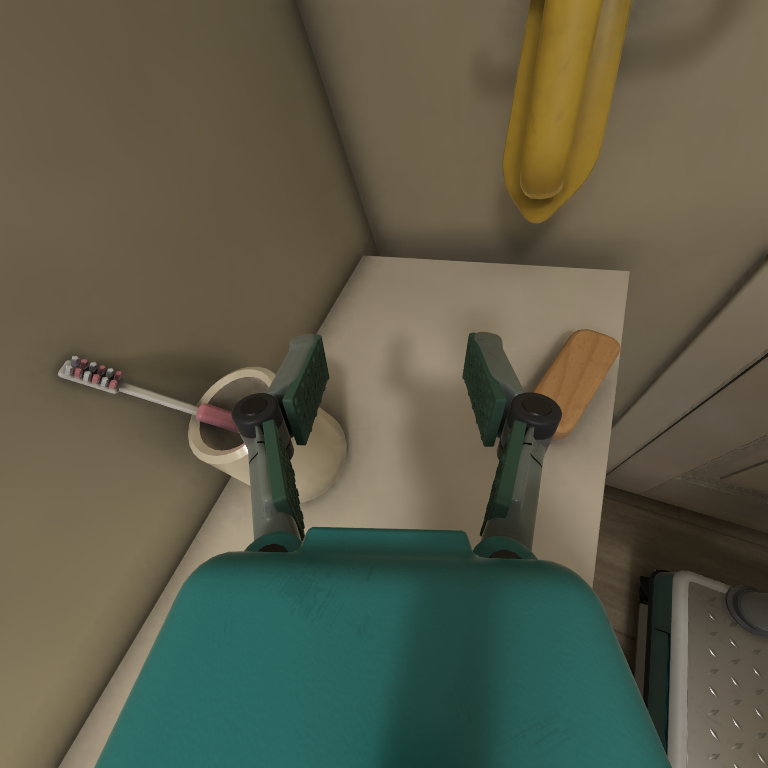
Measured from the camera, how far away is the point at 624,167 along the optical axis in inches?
10.68

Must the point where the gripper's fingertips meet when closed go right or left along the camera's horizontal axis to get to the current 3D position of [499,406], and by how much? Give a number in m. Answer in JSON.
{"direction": "right", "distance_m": 0.034}

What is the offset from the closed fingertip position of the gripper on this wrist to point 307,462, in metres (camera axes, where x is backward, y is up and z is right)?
(-0.101, -0.066, -0.063)

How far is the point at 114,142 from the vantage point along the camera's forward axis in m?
0.180

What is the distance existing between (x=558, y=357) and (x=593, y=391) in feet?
0.117

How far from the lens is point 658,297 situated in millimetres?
360

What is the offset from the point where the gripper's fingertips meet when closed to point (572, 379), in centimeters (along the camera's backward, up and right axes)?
(-9.6, -0.3, 13.6)

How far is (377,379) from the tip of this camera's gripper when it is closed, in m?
0.184

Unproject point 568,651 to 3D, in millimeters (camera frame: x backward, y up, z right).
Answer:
(-42, -36, 25)

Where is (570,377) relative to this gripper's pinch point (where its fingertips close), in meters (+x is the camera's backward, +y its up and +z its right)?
(-0.097, -0.002, 0.135)

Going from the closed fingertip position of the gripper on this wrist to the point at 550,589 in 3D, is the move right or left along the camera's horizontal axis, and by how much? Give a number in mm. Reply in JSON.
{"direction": "right", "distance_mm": 21}

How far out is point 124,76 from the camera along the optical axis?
0.583ft

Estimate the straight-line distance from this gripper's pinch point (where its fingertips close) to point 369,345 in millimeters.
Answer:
213

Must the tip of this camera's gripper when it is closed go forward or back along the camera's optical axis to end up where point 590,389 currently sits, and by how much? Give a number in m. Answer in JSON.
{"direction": "forward", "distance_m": 0.089}

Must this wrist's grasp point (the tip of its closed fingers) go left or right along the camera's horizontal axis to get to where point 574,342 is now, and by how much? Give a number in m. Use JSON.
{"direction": "right", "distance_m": 0.146}

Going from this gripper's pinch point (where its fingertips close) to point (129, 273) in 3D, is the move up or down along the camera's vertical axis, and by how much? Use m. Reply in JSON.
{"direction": "up", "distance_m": 0.065}

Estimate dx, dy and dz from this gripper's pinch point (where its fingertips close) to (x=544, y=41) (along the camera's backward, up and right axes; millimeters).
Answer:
(-22, 168, 77)

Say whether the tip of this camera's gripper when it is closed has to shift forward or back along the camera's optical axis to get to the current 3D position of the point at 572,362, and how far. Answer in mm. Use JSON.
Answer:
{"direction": "forward", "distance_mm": 102}

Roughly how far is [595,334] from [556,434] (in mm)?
90

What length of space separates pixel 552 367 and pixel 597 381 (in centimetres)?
3.1
